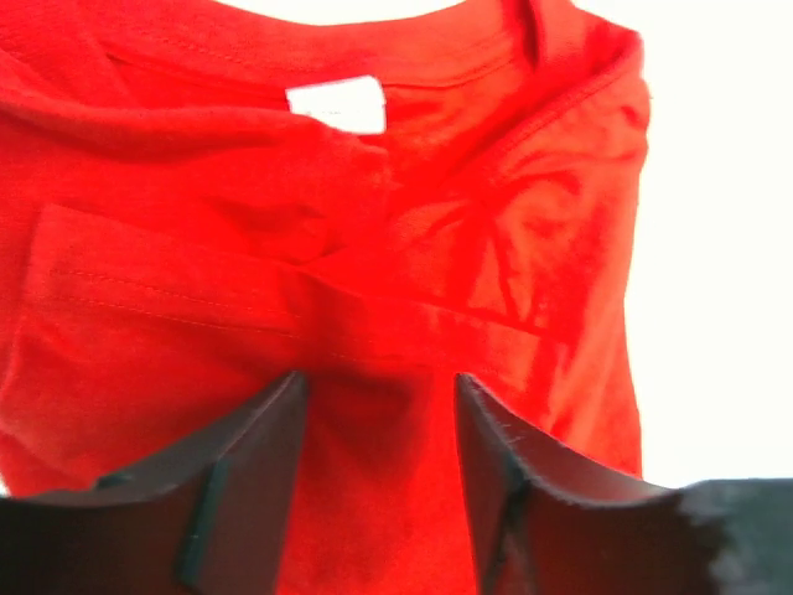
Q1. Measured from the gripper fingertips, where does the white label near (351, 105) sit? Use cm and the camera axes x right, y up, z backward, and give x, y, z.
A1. [-0.7, 8.2, 0.6]

